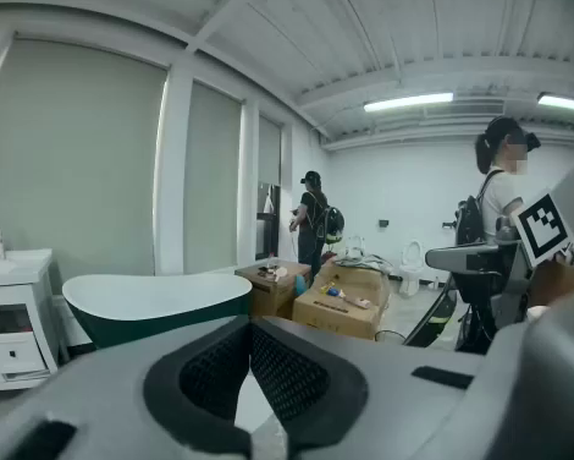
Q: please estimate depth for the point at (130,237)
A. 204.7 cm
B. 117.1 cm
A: B.
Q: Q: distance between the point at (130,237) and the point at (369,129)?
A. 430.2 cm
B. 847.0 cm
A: A.
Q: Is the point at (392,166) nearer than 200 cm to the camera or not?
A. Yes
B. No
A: B.
